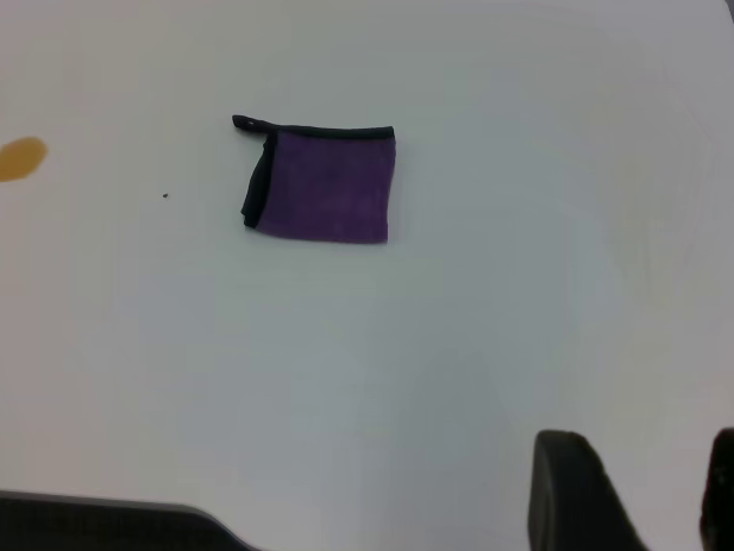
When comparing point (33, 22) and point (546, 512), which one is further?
point (33, 22)

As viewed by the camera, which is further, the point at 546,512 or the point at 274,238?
the point at 274,238

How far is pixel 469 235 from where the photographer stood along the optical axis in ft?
1.86

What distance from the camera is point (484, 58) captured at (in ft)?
2.20

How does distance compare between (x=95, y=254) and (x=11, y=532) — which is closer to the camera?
(x=11, y=532)

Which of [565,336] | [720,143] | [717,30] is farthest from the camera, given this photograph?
[717,30]

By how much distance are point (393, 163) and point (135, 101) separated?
23.2cm

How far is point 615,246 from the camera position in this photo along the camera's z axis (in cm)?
56.5

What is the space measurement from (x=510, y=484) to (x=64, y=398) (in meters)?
0.30

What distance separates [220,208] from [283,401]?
0.17 m

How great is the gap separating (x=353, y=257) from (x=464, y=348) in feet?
0.36

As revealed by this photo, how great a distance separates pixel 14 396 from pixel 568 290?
0.40 metres

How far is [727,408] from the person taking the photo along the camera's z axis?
497 mm

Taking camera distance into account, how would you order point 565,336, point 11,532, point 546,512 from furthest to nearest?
1. point 565,336
2. point 11,532
3. point 546,512

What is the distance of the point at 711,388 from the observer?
50.4cm

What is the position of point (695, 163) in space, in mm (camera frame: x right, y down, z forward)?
(273, -93, 612)

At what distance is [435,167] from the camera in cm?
60.2

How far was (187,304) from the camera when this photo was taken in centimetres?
52.8

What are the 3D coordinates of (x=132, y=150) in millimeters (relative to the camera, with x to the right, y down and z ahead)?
(-194, -103, 602)

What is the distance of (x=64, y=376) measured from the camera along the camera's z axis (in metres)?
0.50

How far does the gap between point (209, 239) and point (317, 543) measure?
0.790 ft

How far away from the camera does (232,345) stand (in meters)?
0.51

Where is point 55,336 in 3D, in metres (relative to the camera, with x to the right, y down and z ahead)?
(-0.220, 0.043, 0.512)
